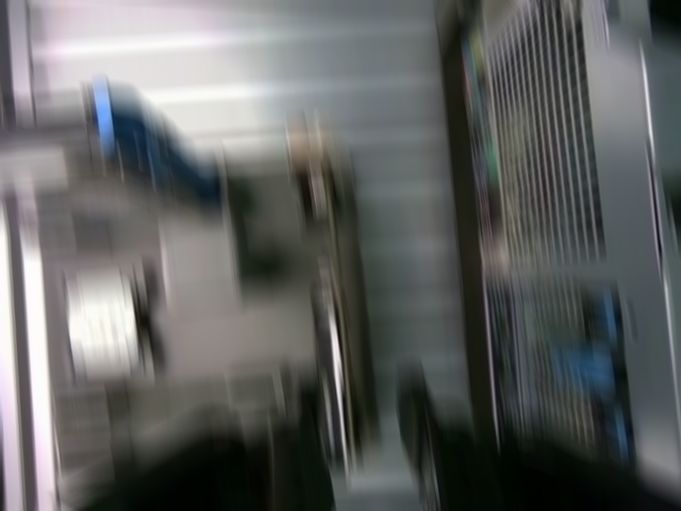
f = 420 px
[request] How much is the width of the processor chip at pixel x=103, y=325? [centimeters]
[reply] 4.6 cm.
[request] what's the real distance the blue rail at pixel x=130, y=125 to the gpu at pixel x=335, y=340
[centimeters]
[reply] 13.2 cm.
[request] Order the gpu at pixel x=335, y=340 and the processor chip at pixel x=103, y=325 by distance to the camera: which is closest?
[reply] The gpu.
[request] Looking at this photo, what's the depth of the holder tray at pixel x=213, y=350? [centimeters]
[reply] 28.7 cm.
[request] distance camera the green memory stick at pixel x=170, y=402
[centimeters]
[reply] 27.1 cm.
